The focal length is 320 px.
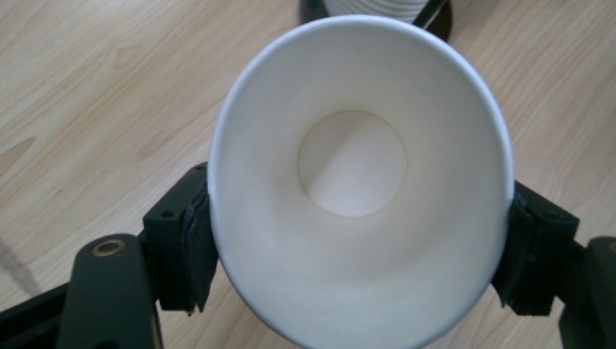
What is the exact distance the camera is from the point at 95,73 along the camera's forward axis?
0.647 ft

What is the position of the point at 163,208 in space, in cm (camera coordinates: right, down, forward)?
(-3.3, 0.8, 7.1)

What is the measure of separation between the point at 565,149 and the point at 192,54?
264 millimetres

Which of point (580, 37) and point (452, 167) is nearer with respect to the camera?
point (452, 167)

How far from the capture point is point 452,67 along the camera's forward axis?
0.08m

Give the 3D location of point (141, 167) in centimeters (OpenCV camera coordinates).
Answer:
(-10.0, -0.4, 18.8)

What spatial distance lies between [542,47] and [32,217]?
35.8cm

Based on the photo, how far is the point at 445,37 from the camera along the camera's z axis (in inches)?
8.55

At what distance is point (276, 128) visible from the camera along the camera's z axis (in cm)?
10.4

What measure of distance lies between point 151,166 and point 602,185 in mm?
298

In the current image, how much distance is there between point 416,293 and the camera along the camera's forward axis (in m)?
0.09

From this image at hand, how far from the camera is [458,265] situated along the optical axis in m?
0.09

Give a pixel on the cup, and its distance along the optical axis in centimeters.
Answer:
(355,189), 14.2 centimeters

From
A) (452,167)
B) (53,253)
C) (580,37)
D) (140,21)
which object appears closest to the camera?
(452,167)

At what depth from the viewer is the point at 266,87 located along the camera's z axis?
3.39 inches

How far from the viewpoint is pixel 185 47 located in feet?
0.68

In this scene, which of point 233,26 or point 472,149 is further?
point 233,26
